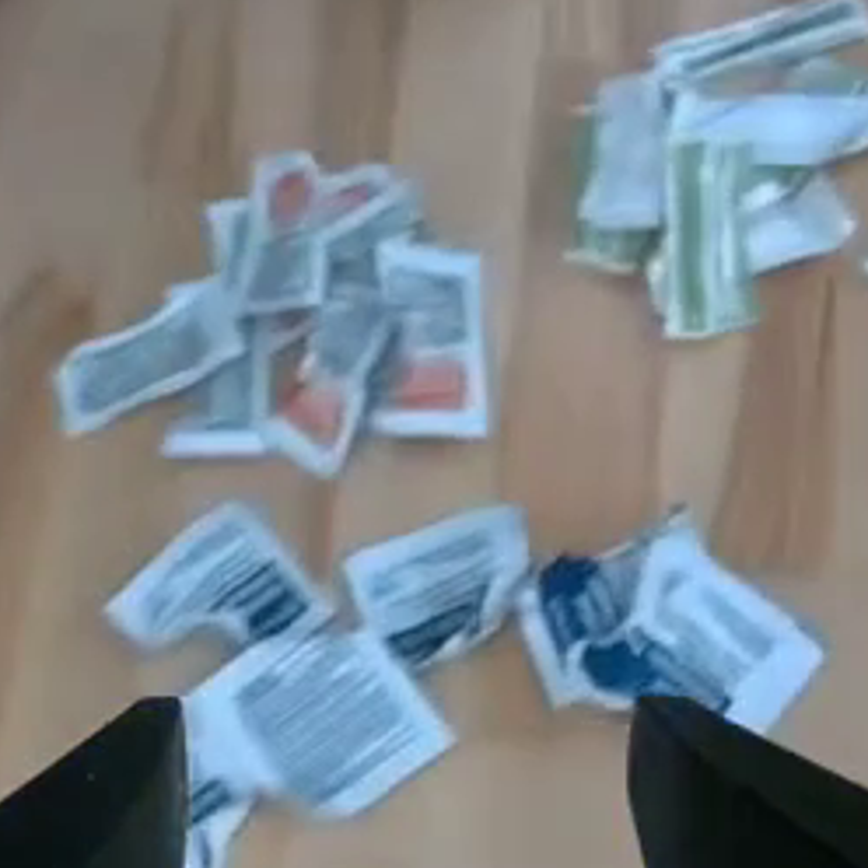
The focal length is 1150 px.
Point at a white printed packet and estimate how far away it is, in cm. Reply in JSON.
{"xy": [313, 705], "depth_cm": 29.6}
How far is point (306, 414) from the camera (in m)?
0.33
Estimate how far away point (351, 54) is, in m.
0.37
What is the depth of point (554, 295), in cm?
32.4
